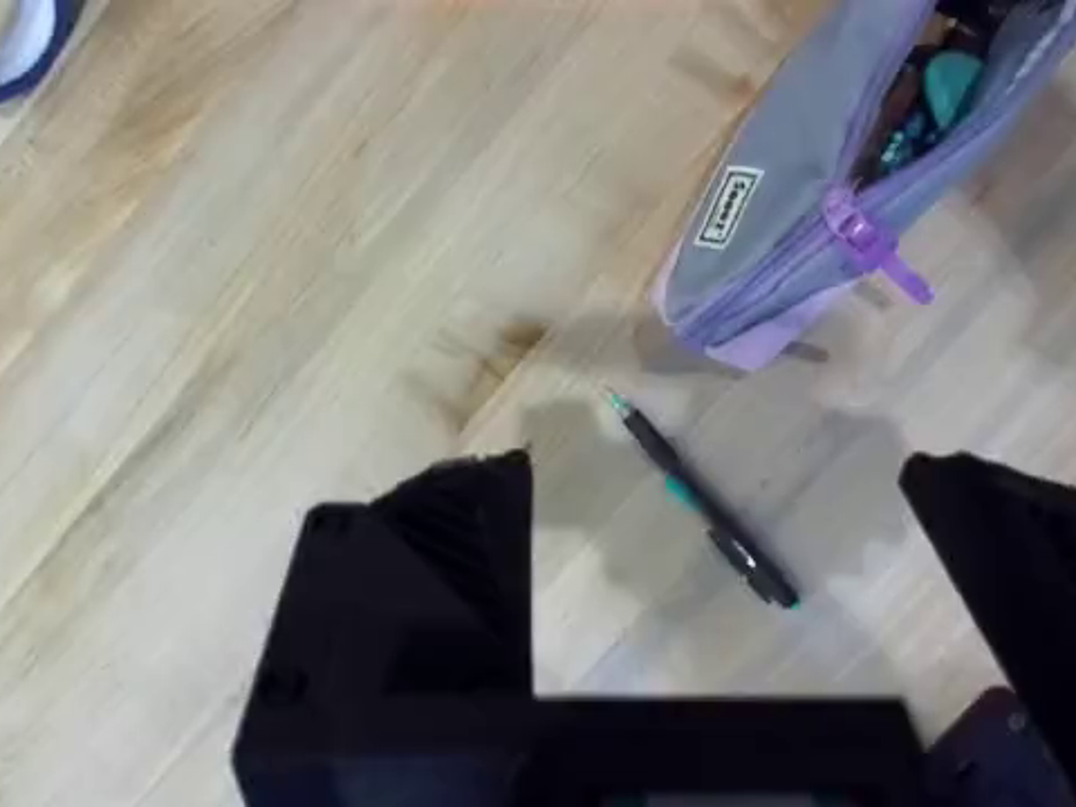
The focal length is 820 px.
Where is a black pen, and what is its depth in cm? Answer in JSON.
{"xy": [705, 494], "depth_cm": 42.8}
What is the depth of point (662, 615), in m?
0.432
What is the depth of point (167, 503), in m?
0.471
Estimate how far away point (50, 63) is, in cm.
47.6
